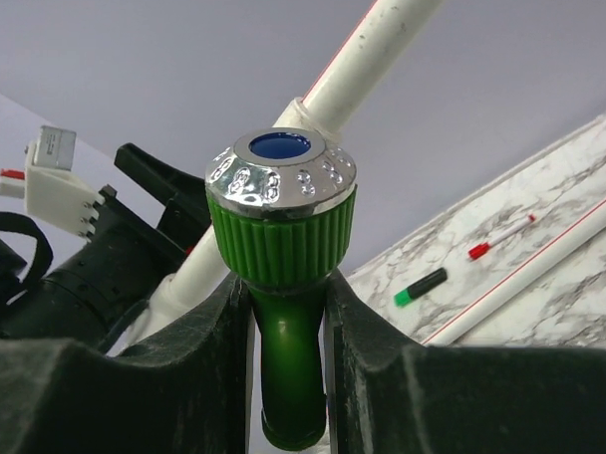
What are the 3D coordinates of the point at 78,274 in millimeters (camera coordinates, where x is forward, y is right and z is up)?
(242, -140, -30)

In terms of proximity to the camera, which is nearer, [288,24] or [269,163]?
[269,163]

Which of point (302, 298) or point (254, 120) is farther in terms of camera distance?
point (254, 120)

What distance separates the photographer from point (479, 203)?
65.7 centimetres

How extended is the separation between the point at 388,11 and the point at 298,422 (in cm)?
16.1

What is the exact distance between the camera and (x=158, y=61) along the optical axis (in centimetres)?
63.3

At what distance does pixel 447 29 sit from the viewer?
0.52m

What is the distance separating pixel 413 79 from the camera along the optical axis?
1.888 feet

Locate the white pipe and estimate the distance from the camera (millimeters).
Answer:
[362,60], 173 millimeters

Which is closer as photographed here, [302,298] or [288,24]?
[302,298]

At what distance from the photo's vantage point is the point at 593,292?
1.374ft

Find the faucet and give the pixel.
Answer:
(284, 285)

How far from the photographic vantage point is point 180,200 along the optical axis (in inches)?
10.41

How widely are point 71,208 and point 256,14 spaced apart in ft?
1.29

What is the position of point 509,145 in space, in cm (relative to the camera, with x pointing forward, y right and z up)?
(61.2, 32.7, 12.9)

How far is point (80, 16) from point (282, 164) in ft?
2.27

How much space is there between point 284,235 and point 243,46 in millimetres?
566

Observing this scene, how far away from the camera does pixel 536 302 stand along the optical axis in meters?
0.47

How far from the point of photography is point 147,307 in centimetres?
26.1
